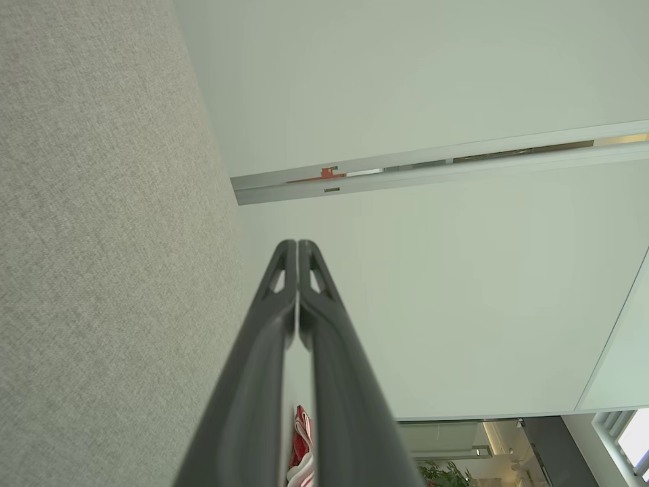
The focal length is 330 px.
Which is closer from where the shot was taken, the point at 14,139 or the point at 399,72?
the point at 14,139

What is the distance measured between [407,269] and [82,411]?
0.79m

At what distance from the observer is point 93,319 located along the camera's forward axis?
17.1cm

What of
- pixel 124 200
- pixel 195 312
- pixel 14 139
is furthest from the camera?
pixel 195 312

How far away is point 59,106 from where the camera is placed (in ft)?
0.51

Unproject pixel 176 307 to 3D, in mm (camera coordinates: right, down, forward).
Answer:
(-118, 51, 252)

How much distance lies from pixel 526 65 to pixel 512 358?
0.80m

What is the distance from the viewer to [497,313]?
0.94 metres

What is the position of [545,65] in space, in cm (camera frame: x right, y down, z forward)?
(41.0, -33.1, 63.2)

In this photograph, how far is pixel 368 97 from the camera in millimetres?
655

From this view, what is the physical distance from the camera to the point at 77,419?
0.518 feet

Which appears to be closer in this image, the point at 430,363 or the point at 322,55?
the point at 322,55

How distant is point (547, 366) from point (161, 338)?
1.17 meters

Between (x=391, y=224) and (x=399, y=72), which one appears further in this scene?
(x=391, y=224)

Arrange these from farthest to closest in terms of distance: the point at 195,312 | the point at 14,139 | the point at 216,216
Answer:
the point at 216,216
the point at 195,312
the point at 14,139

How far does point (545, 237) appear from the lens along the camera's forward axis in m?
0.82

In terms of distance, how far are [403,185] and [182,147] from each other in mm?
560

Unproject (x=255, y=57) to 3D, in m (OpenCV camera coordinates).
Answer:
(-0.134, -0.363, 0.611)

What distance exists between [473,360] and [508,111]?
712mm

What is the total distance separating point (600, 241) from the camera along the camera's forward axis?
0.82m

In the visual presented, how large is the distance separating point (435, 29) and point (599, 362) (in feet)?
3.51

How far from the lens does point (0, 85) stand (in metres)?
0.12

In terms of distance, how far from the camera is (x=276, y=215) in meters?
0.80
